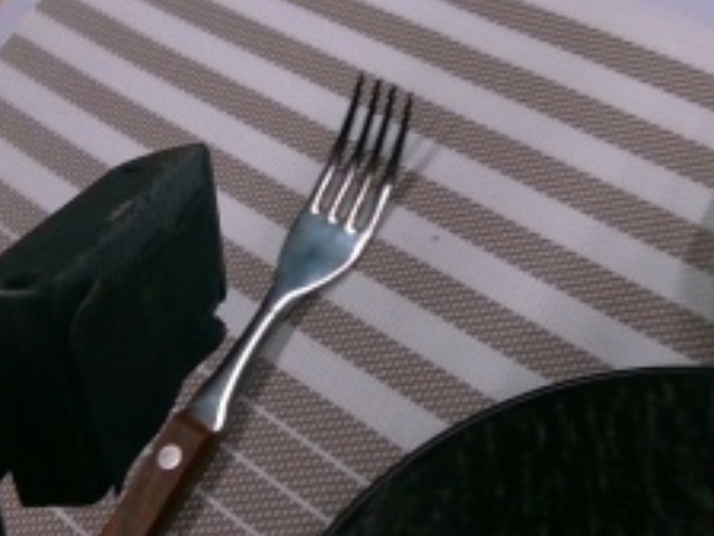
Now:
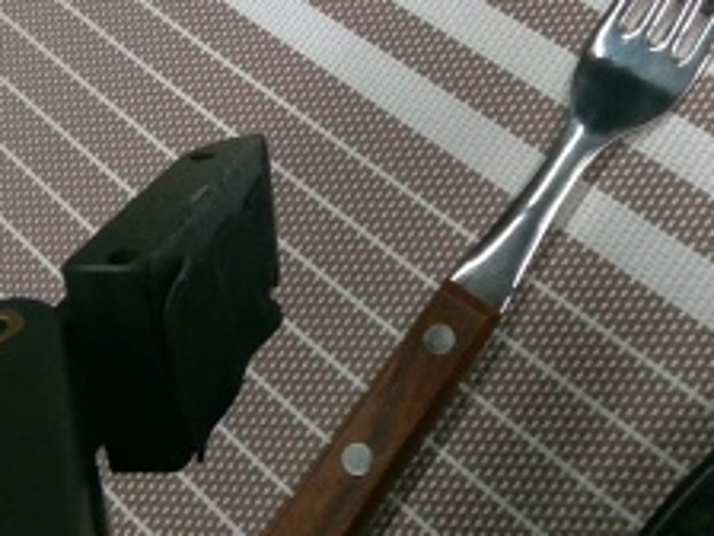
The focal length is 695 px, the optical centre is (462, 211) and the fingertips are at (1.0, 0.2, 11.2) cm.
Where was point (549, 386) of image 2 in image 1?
[261, 485]
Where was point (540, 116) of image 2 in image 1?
[261, 278]
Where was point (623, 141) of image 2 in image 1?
[317, 293]
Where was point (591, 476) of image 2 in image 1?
out of view
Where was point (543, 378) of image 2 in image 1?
[257, 479]
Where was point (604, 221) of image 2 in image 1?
[303, 354]
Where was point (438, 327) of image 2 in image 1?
[169, 447]
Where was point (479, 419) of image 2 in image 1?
[211, 516]
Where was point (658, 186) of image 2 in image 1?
[340, 325]
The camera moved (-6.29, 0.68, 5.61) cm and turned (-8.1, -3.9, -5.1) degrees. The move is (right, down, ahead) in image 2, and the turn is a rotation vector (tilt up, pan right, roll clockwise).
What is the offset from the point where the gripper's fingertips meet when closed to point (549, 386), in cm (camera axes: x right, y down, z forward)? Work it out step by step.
Same point in image 1: (261, 485)
Lens distortion: small
With the camera's turn undone = (261, 485) rotated by (8.1, 3.9, 5.1) degrees = (301, 358)
Shift in x = 301 − 549 = -248 px
Pixels from centre = 301 − 462 = -161 px
Depth = (focal length × move right − pixels from centre × move ahead) ÷ shift = (695 × (-6.29) − (-161) × 5.61) ÷ (-248) = (-4371.55 − (-903.21)) ÷ (-248) = -3468.34 ÷ (-248) = 14.0 cm
Right of the camera = (x − centre x) × depth ÷ focal length = (549 − 462) × 14.0 ÷ 695 = 1.8 cm
Down from the camera = (y − centre y) × depth ÷ focal length = (386 − 211) × 14.0 ÷ 695 = 3.5 cm
From the fingertips = (right, down, depth) − fingertips = (1.8, 3.5, 14.0) − (1.0, 0.2, 11.2) = (0.8, 3.3, 2.8) cm
If I closed now, would that point be between the fingertips? no
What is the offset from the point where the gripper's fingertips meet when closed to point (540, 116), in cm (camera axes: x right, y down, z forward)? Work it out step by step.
Same point in image 1: (261, 278)
Lens distortion: small
With the camera's turn undone = (261, 278) rotated by (8.1, 3.9, 5.1) degrees = (311, 164)
Shift in x = 311 − 540 = -229 px
Pixels from centre = 311 − 462 = -151 px
Depth = (focal length × move right − pixels from centre × move ahead) ÷ shift = (695 × (-6.29) − (-151) × 5.61) ÷ (-229) = (-4371.55 − (-847.11)) ÷ (-229) = -3524.44 ÷ (-229) = 15.4 cm
Right of the camera = (x − centre x) × depth ÷ focal length = (540 − 462) × 15.4 ÷ 695 = 1.7 cm
Down from the camera = (y − centre y) × depth ÷ focal length = (116 − 211) × 15.4 ÷ 695 = -2.1 cm
From the fingertips = (right, down, depth) − fingertips = (1.7, -2.1, 15.4) − (1.0, 0.2, 11.2) = (0.7, -2.3, 4.2) cm
If I closed now, would that point be between the fingertips? no
